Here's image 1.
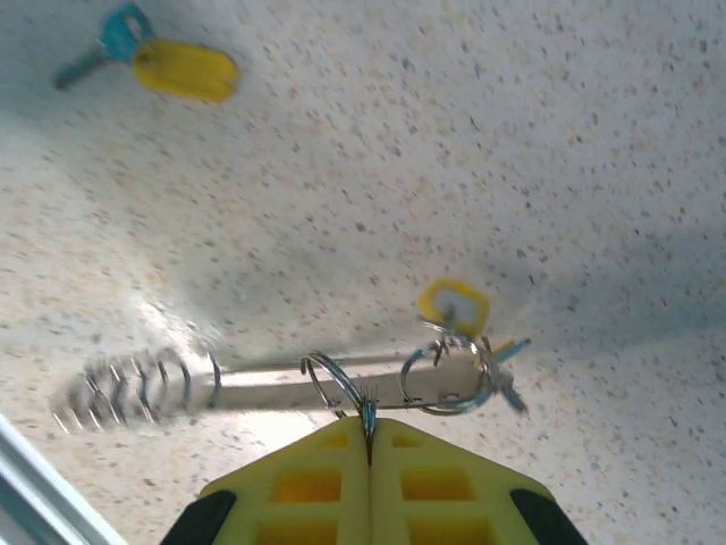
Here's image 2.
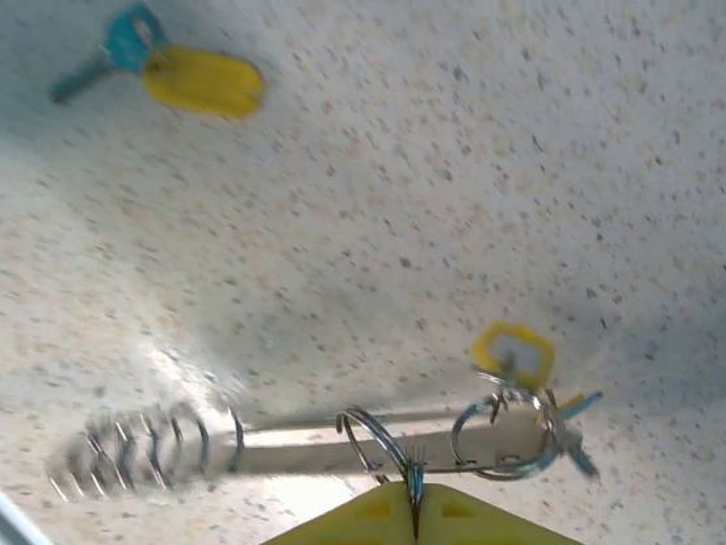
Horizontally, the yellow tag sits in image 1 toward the left.
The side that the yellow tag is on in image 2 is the left.
